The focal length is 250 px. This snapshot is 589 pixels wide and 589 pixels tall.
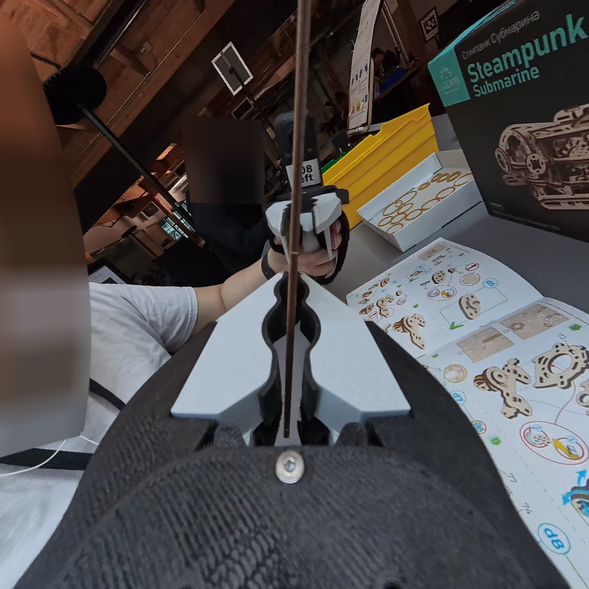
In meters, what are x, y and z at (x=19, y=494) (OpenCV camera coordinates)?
(-0.259, 0.189, 0.233)

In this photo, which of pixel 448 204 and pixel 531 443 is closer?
pixel 531 443

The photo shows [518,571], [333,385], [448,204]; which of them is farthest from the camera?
[448,204]

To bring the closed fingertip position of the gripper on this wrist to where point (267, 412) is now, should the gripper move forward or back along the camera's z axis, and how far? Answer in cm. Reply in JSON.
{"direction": "back", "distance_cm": 7.8}

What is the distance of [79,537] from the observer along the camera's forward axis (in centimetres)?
4.4

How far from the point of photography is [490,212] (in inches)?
11.12

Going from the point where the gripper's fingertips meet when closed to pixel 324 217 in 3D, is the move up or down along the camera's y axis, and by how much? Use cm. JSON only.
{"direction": "up", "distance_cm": 4.8}

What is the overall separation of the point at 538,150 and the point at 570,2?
8.5cm

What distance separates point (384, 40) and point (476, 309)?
6008 mm

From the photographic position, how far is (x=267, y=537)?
0.135ft

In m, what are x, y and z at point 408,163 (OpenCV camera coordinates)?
(0.221, -0.252, 0.477)

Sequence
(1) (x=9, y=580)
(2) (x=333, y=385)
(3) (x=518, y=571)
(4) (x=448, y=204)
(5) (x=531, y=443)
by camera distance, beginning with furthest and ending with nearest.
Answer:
(4) (x=448, y=204) → (1) (x=9, y=580) → (5) (x=531, y=443) → (2) (x=333, y=385) → (3) (x=518, y=571)

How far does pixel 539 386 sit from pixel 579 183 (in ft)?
0.46

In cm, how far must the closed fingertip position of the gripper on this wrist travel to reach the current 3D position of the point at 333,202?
10.1

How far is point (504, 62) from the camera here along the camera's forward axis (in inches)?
6.31

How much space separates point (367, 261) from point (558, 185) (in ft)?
0.75

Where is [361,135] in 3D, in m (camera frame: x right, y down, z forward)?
(0.342, -0.817, 1.267)

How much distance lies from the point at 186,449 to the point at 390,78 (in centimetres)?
467.5

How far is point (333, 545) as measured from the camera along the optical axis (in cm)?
4.1

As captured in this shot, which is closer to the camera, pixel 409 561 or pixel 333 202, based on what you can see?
pixel 409 561

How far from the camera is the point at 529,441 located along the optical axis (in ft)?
0.44

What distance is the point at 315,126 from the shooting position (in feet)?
0.90

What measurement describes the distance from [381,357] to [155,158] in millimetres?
5975

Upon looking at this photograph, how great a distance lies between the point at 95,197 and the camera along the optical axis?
15.741ft

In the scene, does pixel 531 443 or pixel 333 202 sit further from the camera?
pixel 333 202

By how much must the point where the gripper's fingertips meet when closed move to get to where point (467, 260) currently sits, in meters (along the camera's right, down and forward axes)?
(0.169, -0.020, 0.086)

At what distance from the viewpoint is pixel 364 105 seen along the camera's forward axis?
1013 mm
